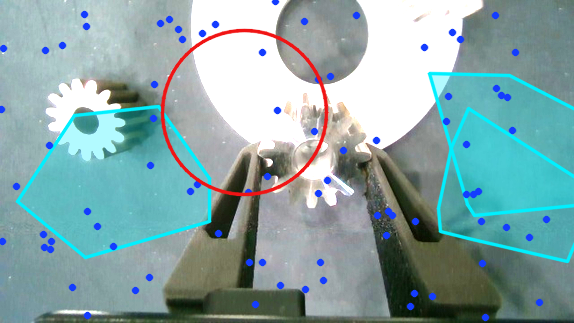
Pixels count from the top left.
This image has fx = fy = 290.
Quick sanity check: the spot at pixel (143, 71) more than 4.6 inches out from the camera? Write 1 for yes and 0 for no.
1
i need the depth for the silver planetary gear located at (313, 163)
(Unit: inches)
4.4 inches
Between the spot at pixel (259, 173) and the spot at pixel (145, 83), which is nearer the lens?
The spot at pixel (259, 173)
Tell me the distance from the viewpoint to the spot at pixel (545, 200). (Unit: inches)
6.9 inches
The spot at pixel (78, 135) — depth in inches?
6.1 inches
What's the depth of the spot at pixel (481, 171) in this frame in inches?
6.8 inches
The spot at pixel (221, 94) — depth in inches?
6.4 inches
